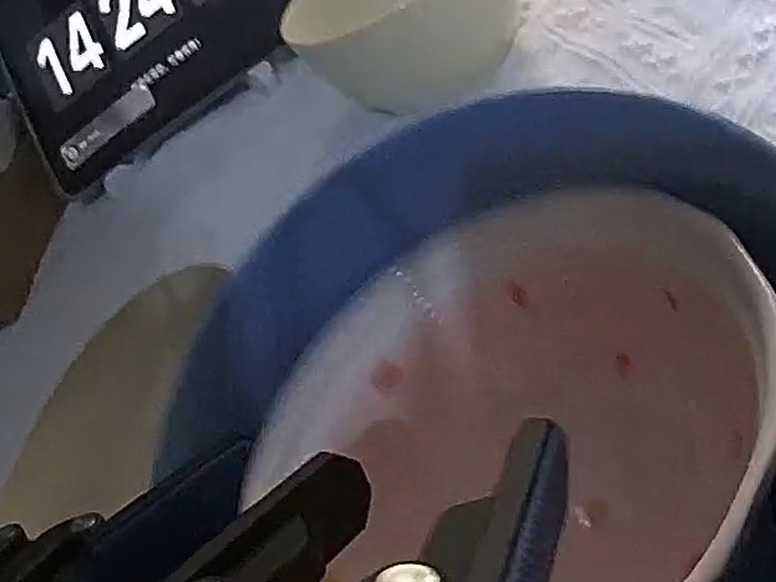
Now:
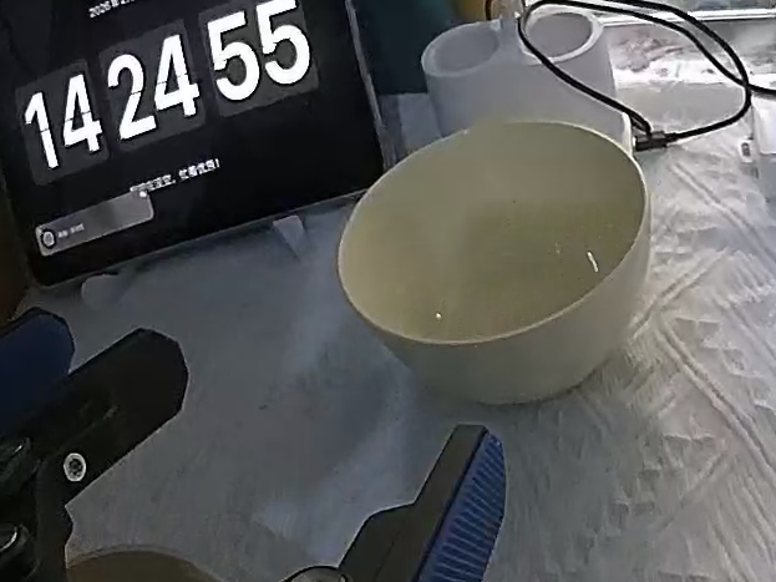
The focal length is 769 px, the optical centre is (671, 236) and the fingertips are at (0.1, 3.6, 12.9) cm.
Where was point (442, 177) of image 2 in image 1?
out of view
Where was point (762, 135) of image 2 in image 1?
out of view
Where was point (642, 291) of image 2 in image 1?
[521, 2]
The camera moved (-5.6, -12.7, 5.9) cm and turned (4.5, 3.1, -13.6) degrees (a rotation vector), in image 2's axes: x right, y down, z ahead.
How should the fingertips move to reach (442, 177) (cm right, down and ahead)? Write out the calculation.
In image 1: out of view, so can't triangulate
Depth ≈ 31.5 cm
Right of the camera ≈ -9.7 cm
Down from the camera ≈ -2.5 cm
From the fingertips = (right, down, depth) - fingertips = (-9.7, -2.5, 31.5) - (0.1, 3.6, 12.9) = (-9.8, -6.1, 18.6) cm
If I closed now, would that point be between the fingertips? no
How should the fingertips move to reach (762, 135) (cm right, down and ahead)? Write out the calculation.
In image 1: out of view, so can't triangulate
Depth ≈ 36.0 cm
Right of the camera = (x - centre x) · depth / focal length = (762 - 671) · 36.0 / 769 = 4.3 cm
Down from the camera = (y - centre y) · depth / focal length = (135 - 236) · 36.0 / 769 = -4.7 cm
From the fingertips = (right, down, depth) - fingertips = (4.3, -4.7, 36.0) - (0.1, 3.6, 12.9) = (4.2, -8.3, 23.1) cm
If I closed now, would that point be between the fingertips? no
